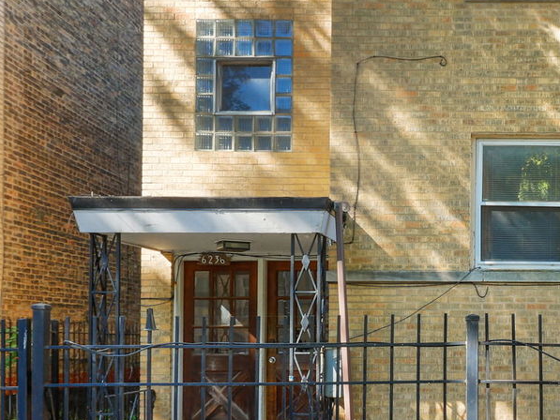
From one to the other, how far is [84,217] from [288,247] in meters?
2.78

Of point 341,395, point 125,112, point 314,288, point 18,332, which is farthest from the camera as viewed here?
point 125,112

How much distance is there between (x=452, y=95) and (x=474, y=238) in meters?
1.45

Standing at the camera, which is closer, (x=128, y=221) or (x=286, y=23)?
(x=128, y=221)

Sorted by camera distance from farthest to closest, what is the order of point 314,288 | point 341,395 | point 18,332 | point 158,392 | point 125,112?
point 125,112
point 158,392
point 314,288
point 341,395
point 18,332

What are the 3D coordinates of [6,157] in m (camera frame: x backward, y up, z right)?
(-13.35, 0.72, -3.54)

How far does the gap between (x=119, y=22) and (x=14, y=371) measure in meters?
7.44

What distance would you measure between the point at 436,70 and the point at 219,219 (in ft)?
8.49

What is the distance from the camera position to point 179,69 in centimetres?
1142

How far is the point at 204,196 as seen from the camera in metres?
10.2

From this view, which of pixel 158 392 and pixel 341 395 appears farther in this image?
pixel 158 392

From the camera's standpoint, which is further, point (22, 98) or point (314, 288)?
point (22, 98)

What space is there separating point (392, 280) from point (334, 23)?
2.64 m

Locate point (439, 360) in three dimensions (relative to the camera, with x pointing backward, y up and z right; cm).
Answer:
(-914, -146, 155)

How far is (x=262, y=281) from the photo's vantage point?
11.8 meters

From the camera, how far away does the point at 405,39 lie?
938cm

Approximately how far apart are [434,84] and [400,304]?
2208 millimetres

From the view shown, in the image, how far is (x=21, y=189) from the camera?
13749mm

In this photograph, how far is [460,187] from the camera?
9.26 meters

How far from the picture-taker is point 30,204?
45.9ft

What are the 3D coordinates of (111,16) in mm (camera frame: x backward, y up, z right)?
(-16941, 3340, -2834)

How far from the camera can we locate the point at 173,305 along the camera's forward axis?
11961 mm

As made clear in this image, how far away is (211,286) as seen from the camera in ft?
39.9
